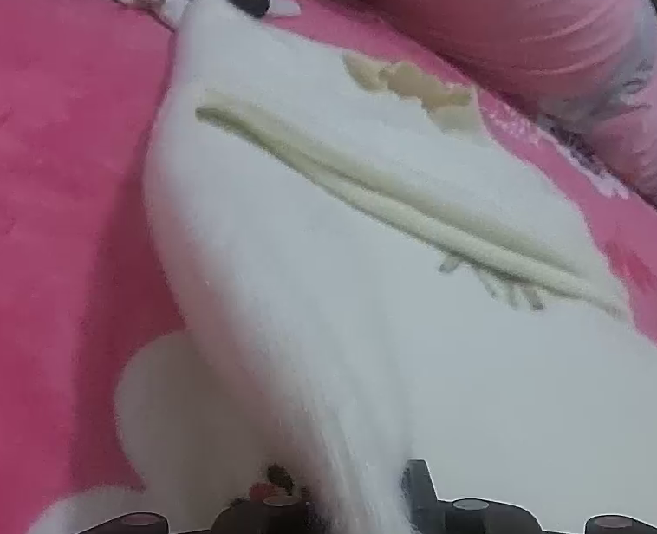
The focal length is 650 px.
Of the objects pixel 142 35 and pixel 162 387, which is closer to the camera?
pixel 162 387

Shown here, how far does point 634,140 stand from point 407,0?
485 millimetres

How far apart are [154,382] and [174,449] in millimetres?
29

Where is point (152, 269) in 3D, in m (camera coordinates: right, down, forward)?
(-0.073, 0.000, 0.265)

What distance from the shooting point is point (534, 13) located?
0.771 m

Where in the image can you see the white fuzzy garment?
[307,272]

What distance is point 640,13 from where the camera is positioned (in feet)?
2.818

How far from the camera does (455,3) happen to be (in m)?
0.765

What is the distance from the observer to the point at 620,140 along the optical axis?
99.4 centimetres

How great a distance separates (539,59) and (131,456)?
2.648 ft

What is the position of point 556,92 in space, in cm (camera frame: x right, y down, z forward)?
(33.2, -26.3, 89.4)

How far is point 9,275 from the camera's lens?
0.217 m

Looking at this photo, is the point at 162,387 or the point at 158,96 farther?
the point at 158,96

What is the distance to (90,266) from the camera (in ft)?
0.805

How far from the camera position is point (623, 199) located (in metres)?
0.958

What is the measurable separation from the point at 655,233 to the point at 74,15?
87.3cm

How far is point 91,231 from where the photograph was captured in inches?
10.22
